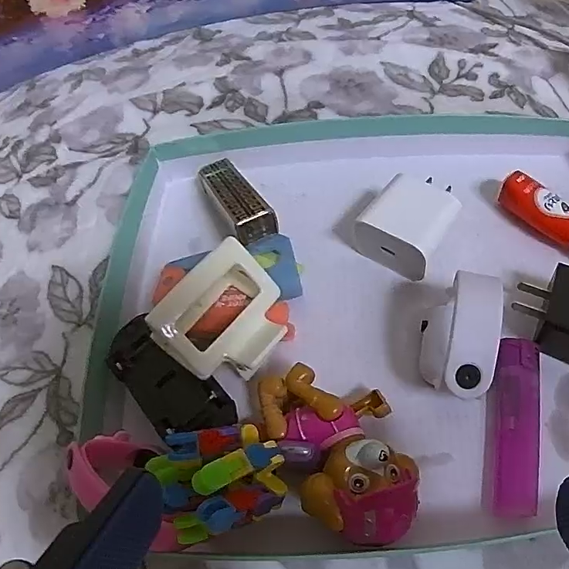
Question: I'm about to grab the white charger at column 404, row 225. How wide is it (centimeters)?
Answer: 3.8 centimetres

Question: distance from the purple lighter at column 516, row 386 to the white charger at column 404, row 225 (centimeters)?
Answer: 9.0 centimetres

